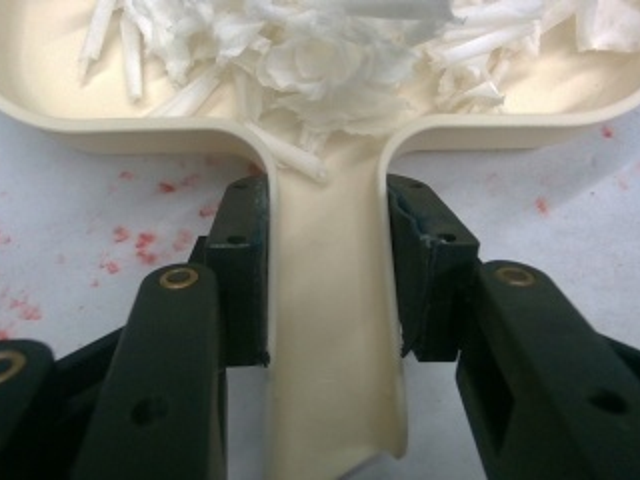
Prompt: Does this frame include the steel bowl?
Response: No.

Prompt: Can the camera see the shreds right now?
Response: Yes.

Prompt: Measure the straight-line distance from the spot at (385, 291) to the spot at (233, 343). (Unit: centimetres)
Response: 3.7

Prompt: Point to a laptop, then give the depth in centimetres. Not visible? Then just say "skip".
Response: skip

